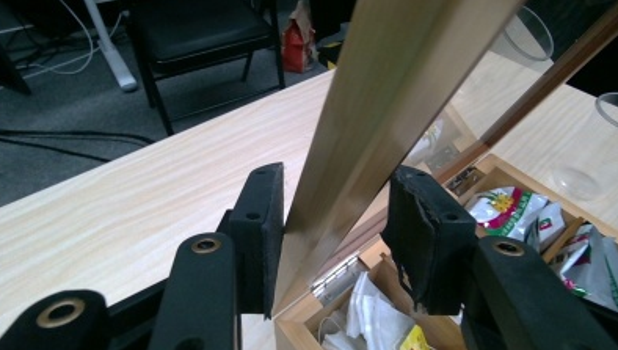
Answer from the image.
the pale wooden rail at pixel column 369, row 121 distance from viewpoint: 2.6 inches
the point at column 126, row 96 distance from viewpoint: 58.9 inches
the point at column 259, row 132 distance from viewpoint: 16.3 inches
the point at column 171, row 32 distance from viewpoint: 40.5 inches
